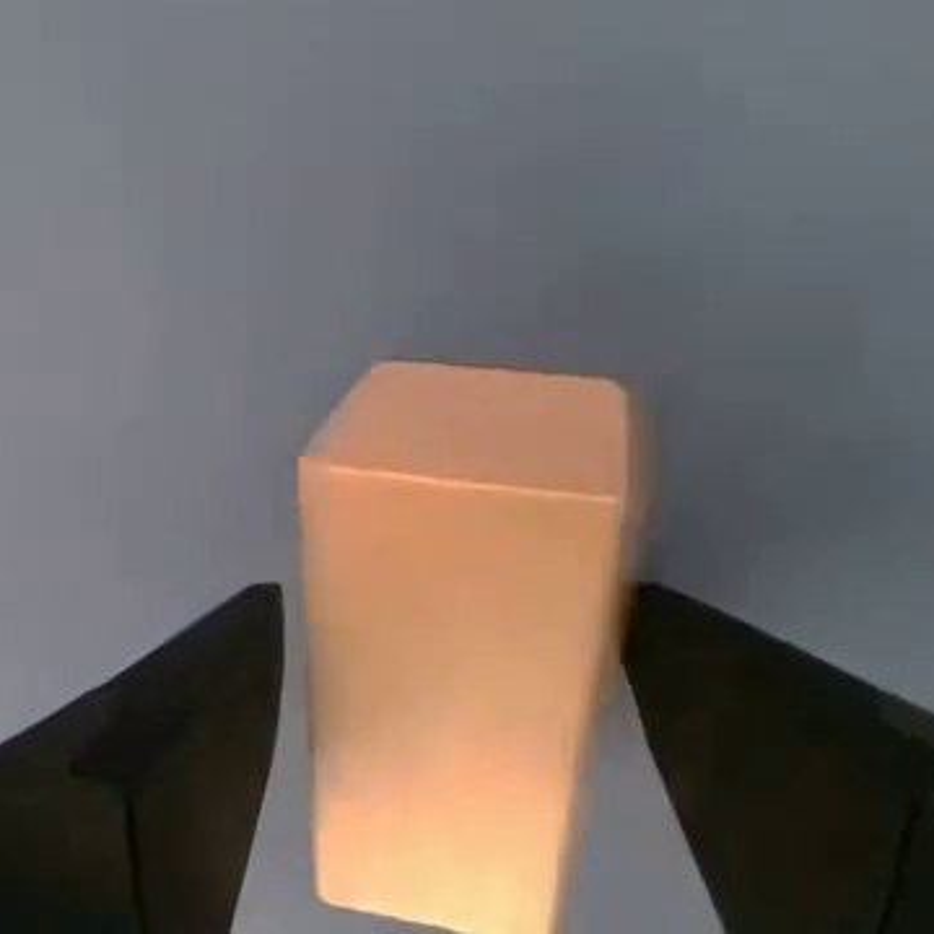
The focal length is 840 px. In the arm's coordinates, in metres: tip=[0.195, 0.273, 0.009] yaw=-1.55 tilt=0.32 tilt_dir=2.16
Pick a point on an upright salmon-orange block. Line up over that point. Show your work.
Upright salmon-orange block: at (468, 636)
Spot straight below the gripper: (454, 612)
Error right in the picture ~ 0.004 m
Error up in the picture ~ 0.012 m (measured in the arm's xy plane; from this camera angle, the point appears below the landing spot)
Picture right, in the arm's axes = (cos(yaw), sin(yaw)) = (cos(-1.55), sin(-1.55)) = (0.021, -1.000)
Picture up, in the arm's axes = (-sin(yaw), cos(yaw)) = (1.000, 0.021)
Move = error right * picture right + error up * picture up = 0.004 * (0.021, -1.000) + 0.012 * (1.000, 0.021) = (0.012, -0.004) m
New position = tip + move = (0.195, 0.273) + (0.012, -0.004) = (0.207, 0.269) m
Length of the move = sqrt(0.012**2 + (-0.004)**2) = 0.013 m
Lined up before moving (within 0.02 m)? 0.013 < 0.02, so yes
